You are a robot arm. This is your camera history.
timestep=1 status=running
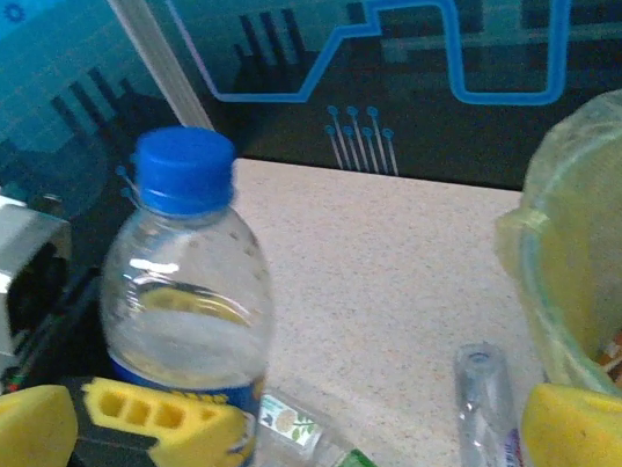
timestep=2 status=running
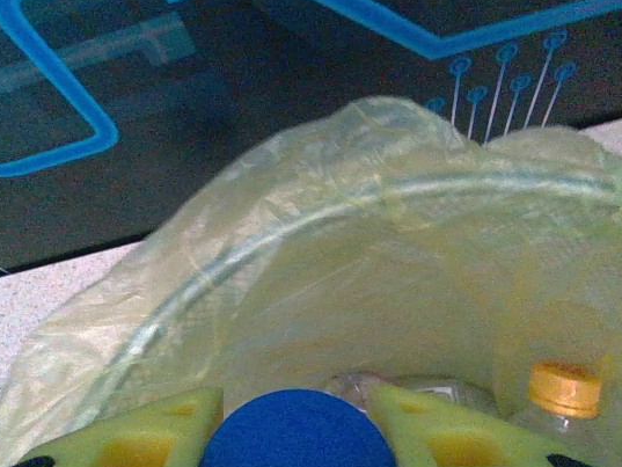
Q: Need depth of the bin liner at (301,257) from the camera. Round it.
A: approximately 16 cm
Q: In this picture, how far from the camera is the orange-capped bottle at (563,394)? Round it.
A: approximately 22 cm
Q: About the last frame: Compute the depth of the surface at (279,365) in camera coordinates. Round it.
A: approximately 22 cm
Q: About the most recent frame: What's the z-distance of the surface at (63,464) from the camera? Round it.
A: approximately 6 cm
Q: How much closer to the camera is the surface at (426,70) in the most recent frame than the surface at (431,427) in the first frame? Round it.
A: 12 cm
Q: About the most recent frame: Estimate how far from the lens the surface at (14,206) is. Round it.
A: approximately 42 cm
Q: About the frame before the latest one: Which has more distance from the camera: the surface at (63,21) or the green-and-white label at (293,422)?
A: the surface at (63,21)
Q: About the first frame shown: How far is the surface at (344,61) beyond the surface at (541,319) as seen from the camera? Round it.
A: approximately 44 cm
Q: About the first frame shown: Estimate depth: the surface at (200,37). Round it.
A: approximately 79 cm
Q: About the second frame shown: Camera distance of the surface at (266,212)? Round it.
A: approximately 15 cm
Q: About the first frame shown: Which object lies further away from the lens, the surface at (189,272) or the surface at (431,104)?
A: the surface at (431,104)
